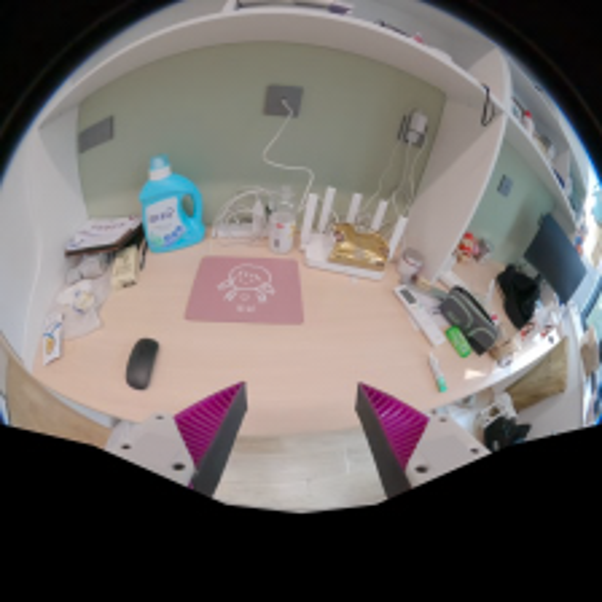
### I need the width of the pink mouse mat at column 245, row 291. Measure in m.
The pink mouse mat at column 245, row 291: about 0.259 meters.

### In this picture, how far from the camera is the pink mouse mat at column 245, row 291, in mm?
It's about 534 millimeters away.

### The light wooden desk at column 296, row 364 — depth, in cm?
Estimated at 43.8 centimeters.

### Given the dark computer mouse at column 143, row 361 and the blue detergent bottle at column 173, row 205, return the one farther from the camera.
The blue detergent bottle sits farther back.

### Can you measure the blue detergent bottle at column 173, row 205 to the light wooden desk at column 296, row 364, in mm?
Roughly 485 millimeters.

